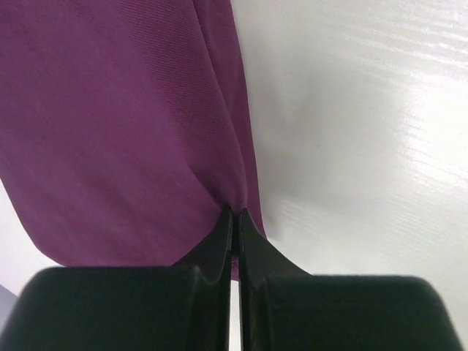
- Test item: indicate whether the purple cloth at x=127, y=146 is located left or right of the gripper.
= left
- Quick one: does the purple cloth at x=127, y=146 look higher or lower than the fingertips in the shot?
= higher
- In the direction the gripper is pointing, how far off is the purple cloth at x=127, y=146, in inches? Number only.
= 1.4
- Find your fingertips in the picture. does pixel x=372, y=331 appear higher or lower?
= lower
